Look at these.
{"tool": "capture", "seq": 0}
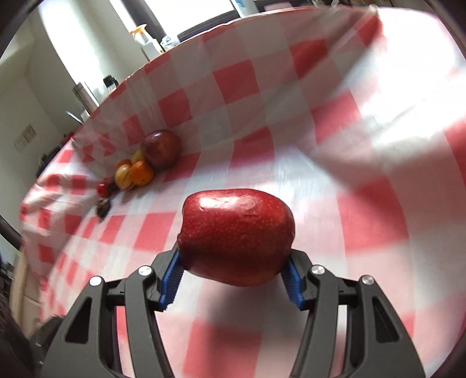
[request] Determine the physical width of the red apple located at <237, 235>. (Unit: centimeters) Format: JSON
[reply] {"answer_cm": 5.9}
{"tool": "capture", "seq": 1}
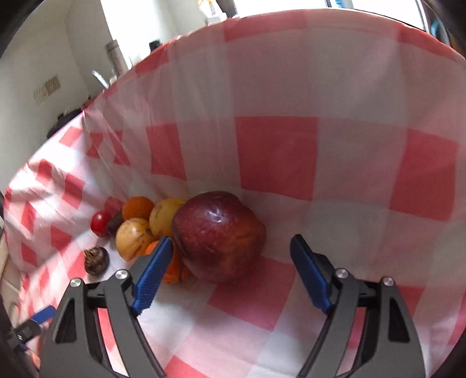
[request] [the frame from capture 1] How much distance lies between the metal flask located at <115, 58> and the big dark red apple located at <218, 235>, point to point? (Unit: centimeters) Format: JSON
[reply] {"answer_cm": 60.2}
